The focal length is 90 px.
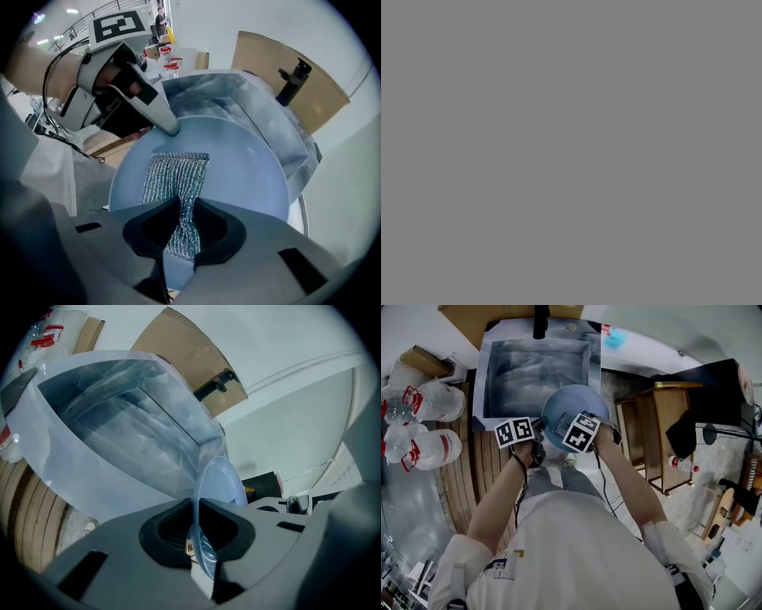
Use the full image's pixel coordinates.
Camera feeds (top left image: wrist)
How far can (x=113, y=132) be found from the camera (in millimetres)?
114

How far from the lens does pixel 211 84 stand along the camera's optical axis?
0.321 m

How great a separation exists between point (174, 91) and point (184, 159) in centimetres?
32.1

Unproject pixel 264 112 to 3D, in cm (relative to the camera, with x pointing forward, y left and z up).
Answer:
(26.9, -28.0, 15.3)

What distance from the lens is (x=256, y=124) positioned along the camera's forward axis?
32.1 cm

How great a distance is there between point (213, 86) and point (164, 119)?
0.359 meters

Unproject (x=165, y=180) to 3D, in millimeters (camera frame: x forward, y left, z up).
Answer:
(111, 32, -35)

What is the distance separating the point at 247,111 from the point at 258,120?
0.219ft

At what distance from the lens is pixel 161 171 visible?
4.49 inches

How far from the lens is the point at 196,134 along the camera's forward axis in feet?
0.459

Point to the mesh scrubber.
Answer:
(175, 170)

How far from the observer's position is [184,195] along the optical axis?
0.332 feet

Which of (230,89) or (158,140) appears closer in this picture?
(158,140)

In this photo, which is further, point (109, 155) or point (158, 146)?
point (109, 155)

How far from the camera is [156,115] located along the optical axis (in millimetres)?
96

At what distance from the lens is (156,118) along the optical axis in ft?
0.319

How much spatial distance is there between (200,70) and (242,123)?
0.276 meters

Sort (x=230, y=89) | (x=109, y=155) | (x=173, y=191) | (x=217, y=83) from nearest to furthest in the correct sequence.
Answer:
(x=173, y=191) < (x=217, y=83) < (x=230, y=89) < (x=109, y=155)
